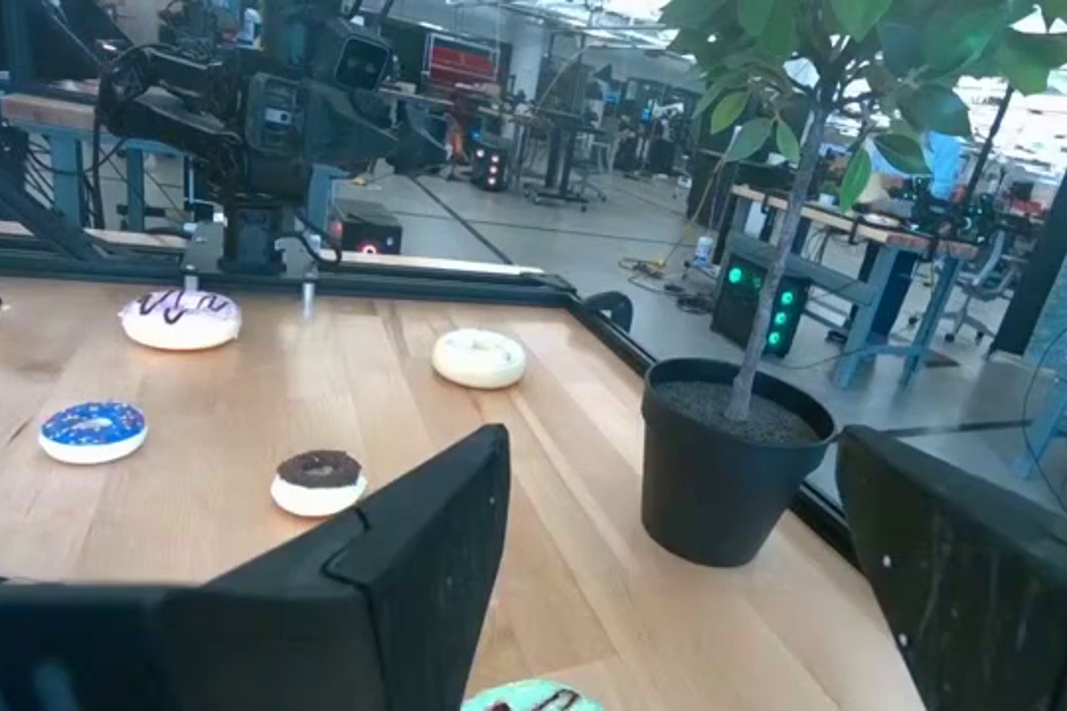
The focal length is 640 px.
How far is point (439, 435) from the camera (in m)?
0.481
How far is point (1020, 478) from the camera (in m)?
3.286
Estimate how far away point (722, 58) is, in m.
0.332
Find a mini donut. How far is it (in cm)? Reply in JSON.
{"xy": [319, 482], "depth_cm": 36.7}
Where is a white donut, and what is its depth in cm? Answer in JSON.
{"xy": [477, 356], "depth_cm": 57.1}
